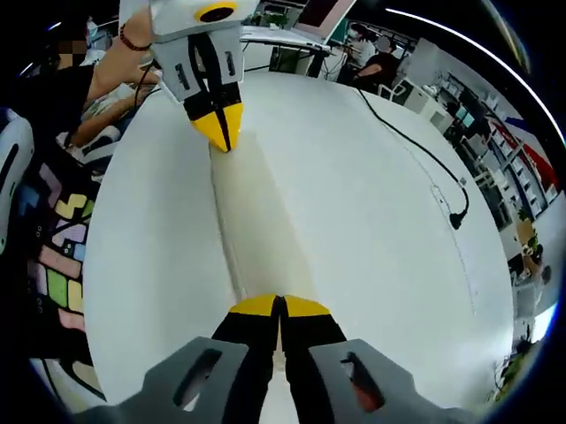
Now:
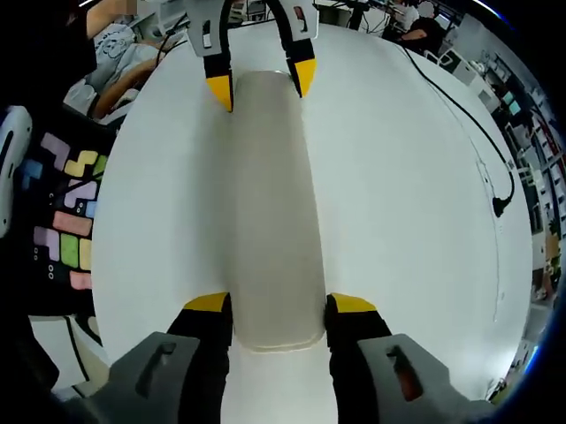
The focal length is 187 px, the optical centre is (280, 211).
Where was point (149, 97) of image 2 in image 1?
[130, 143]
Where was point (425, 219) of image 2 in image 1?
[386, 245]
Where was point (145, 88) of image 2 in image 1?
[127, 133]
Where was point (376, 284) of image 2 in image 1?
[353, 302]
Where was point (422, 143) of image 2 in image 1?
[377, 183]
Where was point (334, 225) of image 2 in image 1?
[312, 262]
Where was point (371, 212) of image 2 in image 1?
[340, 247]
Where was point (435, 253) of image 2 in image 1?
[399, 270]
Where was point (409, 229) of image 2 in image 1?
[373, 255]
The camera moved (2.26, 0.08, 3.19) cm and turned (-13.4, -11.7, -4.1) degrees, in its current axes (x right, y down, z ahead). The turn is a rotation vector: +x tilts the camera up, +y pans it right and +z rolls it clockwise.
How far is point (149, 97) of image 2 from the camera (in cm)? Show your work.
Same point in image 1: (130, 143)
Lens distortion: too large to triangulate
Depth by eye ≈ 17.9 cm
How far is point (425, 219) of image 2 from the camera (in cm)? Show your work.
Same point in image 1: (386, 245)
Lens distortion: too large to triangulate
Depth by eye ≈ 14.3 cm
